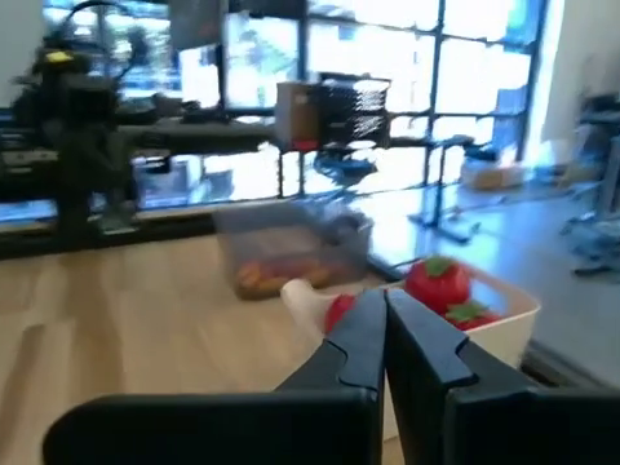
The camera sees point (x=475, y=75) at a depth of 4.495 metres.
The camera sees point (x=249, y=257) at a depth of 0.502 metres.
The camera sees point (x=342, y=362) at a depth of 0.066 metres.
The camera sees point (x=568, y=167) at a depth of 4.962 metres.
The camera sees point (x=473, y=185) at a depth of 4.959 metres.
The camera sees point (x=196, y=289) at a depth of 0.545 metres.
